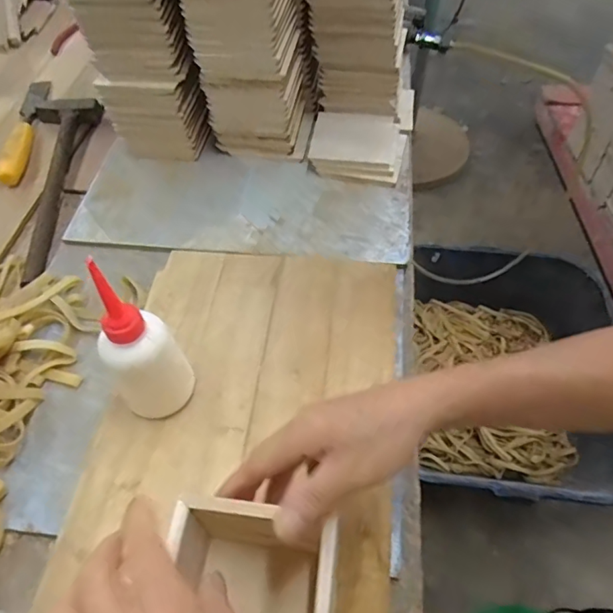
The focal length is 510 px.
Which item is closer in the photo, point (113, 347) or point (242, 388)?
point (113, 347)

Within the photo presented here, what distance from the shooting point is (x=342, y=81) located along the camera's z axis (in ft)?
2.082

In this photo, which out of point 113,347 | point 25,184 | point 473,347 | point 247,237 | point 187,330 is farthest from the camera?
point 473,347

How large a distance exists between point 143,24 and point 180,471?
1.491 ft

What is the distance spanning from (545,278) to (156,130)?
3.193ft

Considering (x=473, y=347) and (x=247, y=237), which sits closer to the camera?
(x=247, y=237)

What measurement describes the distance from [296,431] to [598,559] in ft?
3.403

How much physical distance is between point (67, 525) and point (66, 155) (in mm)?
481

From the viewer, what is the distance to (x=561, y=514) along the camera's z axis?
1.062 m

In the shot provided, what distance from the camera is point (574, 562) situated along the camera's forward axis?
1.043m

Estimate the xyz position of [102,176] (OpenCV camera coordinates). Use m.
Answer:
(-0.262, -0.167, 0.650)

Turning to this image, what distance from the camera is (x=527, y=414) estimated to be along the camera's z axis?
333 mm

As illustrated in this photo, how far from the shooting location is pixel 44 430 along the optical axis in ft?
1.489

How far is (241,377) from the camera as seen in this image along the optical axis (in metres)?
0.471

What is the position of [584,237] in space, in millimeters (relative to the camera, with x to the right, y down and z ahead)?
(864, -214, 1575)

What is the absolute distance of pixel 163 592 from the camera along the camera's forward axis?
0.226 metres

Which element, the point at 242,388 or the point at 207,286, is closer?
the point at 242,388

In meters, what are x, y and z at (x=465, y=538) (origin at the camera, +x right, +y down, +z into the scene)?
(0.313, 0.457, 0.997)

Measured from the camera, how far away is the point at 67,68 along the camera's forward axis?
0.792 meters

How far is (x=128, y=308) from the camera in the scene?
382 millimetres

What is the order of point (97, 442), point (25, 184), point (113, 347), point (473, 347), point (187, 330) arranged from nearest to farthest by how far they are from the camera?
point (113, 347) → point (97, 442) → point (187, 330) → point (25, 184) → point (473, 347)

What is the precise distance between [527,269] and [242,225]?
0.875 metres

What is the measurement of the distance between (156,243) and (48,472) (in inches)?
10.31
